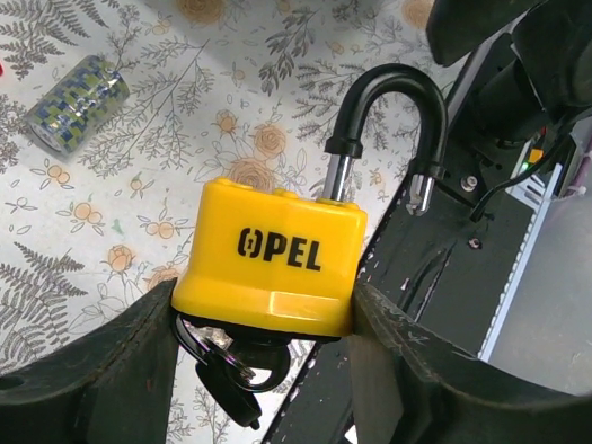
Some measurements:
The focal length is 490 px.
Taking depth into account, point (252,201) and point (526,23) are 33.3 cm apart.
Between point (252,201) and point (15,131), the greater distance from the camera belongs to point (15,131).
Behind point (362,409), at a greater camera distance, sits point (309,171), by 27.4 cm.
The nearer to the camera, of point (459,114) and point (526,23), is point (526,23).
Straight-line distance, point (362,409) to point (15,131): 33.4 cm.
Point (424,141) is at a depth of 14.3 cm.
